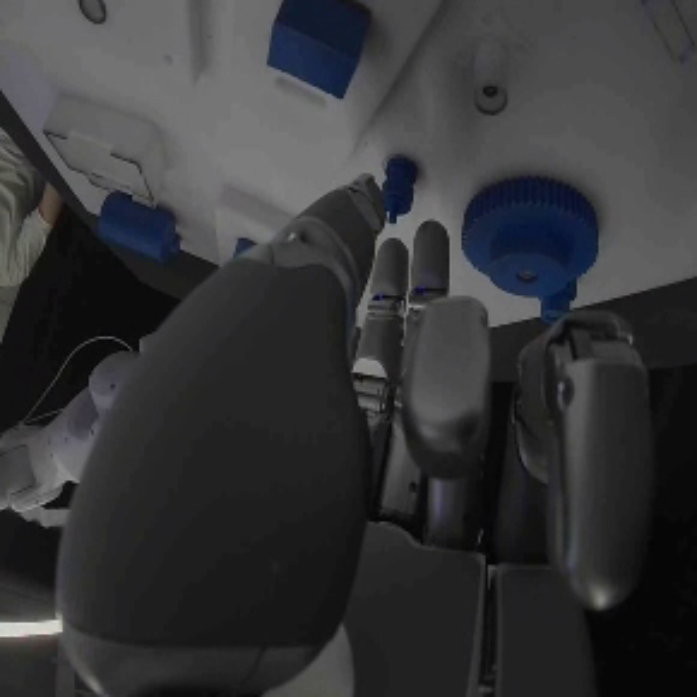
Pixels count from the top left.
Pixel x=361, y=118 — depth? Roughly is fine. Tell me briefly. I'd estimate 10cm.
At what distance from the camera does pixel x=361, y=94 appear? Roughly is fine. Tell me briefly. Approximately 9cm.
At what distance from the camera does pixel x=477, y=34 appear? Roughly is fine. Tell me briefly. Around 7cm.
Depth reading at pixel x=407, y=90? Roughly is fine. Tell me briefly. 9cm, roughly.
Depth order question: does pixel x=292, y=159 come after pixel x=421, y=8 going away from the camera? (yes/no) yes
